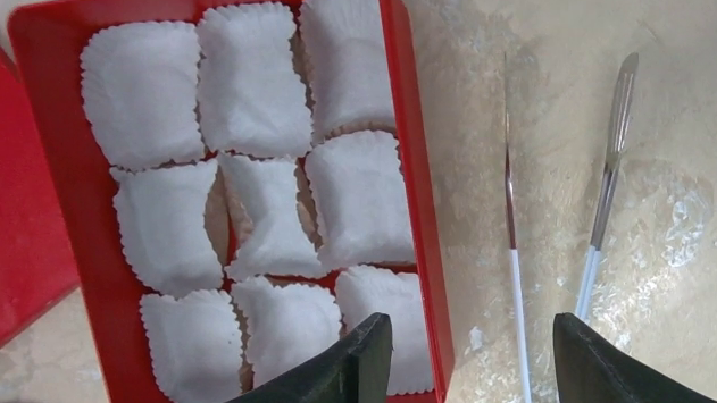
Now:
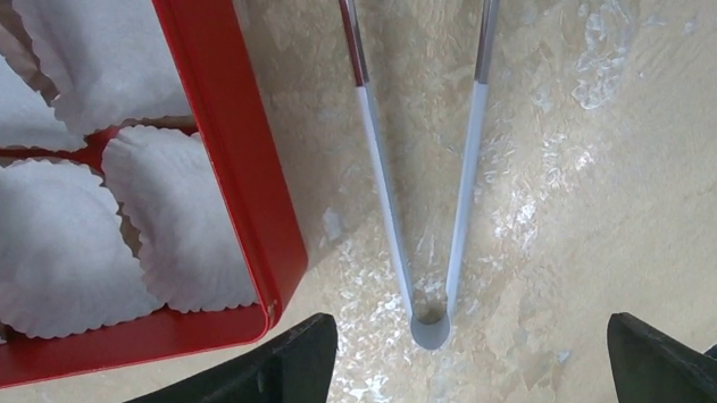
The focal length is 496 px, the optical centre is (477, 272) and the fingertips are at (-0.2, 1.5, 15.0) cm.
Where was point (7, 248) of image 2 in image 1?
[260, 337]
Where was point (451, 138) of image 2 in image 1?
[569, 282]
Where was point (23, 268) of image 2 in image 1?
[266, 352]
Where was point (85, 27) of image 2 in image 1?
[341, 204]
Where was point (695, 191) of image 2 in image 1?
out of view
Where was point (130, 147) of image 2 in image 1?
[351, 277]
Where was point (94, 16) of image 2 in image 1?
[348, 197]
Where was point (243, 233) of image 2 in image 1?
[433, 343]
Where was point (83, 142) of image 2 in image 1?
[325, 273]
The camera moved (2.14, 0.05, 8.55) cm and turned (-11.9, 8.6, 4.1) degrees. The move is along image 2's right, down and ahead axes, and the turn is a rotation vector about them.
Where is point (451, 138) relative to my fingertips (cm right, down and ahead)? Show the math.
Same point in image 1: (569, 282)
Lens distortion: small
Without the rotation = (569, 282) rotated by (11.9, -8.6, -4.1) degrees = (491, 174)
Shift in x = 491 - 451 = 40 px
Pixels from centre = 491 - 477 = 14 px
Depth = (focal length × move right - pixels from centre × move ahead) / shift = (496 × 2.14 - 14 × 8.55) / 40 = (1061.44 - 119.7) / 40 = 941.74 / 40 = 23.5 cm
Right of the camera = (x - centre x) × depth / focal length = (451 - 477) × 23.5 / 496 = -1.2 cm
Down from the camera = (y - centre y) × depth / focal length = (138 - 272) × 23.5 / 496 = -6.3 cm
From the fingertips = (right, down, depth) - fingertips = (-1.2, -6.3, 23.5) - (-0.2, 1.5, 15.0) = (-1.0, -7.8, 8.5) cm
Is that point where the fingertips would close? no
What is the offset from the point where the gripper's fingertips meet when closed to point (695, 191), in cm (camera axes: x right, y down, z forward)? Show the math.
Same point in image 1: out of view, so can't triangulate
Depth ≈ 25.9 cm
Right of the camera = (x - centre x) × depth / focal length = (695 - 477) × 25.9 / 496 = 11.4 cm
Down from the camera = (y - centre y) × depth / focal length = (191 - 272) × 25.9 / 496 = -4.2 cm
From the fingertips = (right, down, depth) - fingertips = (11.4, -4.2, 25.9) - (-0.2, 1.5, 15.0) = (11.6, -5.7, 10.9) cm
Is that point where the fingertips would close? no
